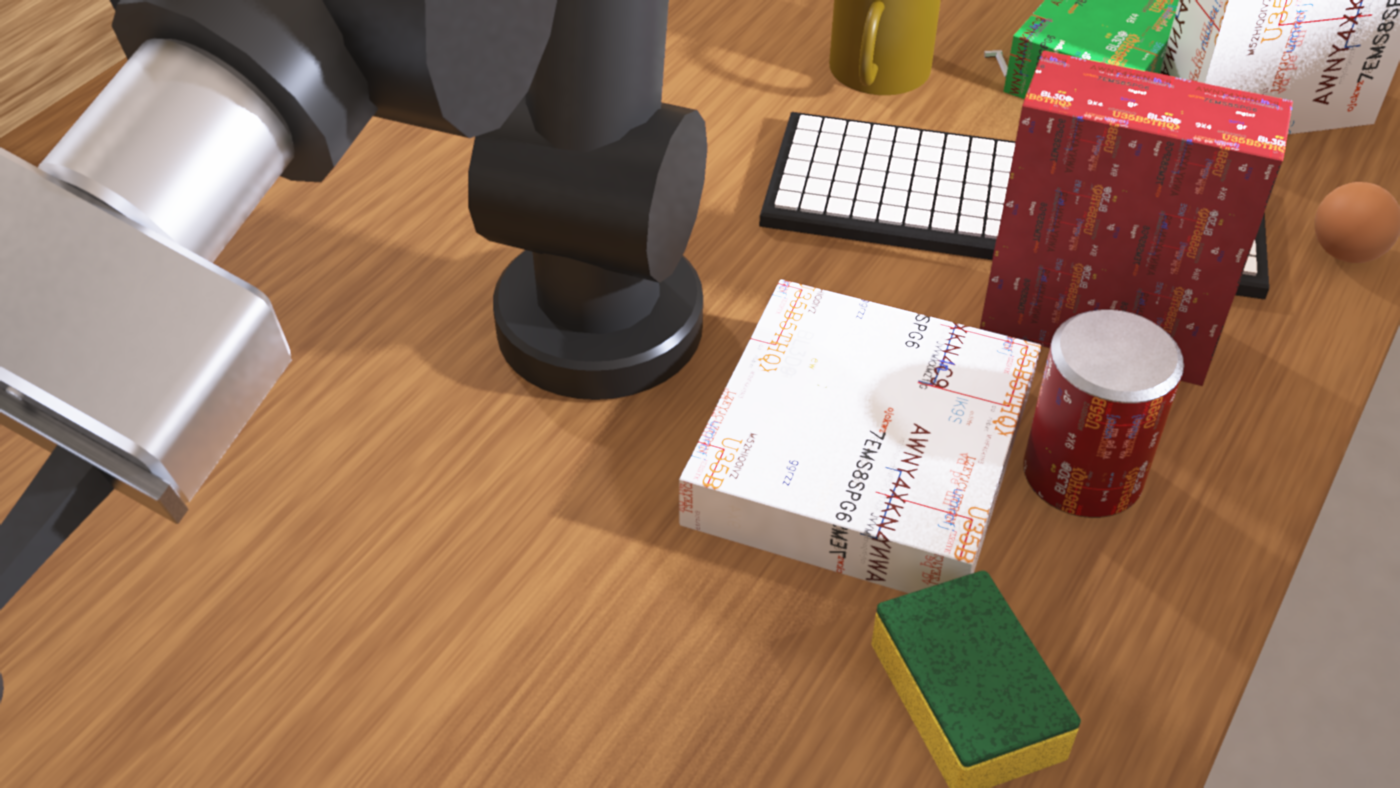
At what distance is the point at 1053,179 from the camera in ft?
2.995

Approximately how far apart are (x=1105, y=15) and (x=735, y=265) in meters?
0.386

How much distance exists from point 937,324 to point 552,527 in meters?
0.278

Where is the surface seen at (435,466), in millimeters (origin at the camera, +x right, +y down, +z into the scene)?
(-165, 45, 934)

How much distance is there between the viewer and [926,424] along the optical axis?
0.900 metres

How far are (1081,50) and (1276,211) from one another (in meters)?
0.192

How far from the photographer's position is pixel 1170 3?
47.41 inches

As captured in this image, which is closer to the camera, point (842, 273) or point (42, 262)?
point (42, 262)

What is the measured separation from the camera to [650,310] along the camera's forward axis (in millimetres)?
979

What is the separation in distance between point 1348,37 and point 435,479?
2.443ft

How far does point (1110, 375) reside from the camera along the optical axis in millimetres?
837

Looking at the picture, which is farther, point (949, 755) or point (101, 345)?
point (949, 755)

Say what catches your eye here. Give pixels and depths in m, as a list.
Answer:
- sponge (973, 682): 0.782 m
- mug (883, 44): 1.174 m

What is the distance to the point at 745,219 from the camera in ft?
3.610

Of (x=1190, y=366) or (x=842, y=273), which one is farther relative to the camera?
(x=842, y=273)

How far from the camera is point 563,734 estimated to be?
2.635ft

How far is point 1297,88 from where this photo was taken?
114.1cm

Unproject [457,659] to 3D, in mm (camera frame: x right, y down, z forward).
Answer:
(-135, 148, 836)
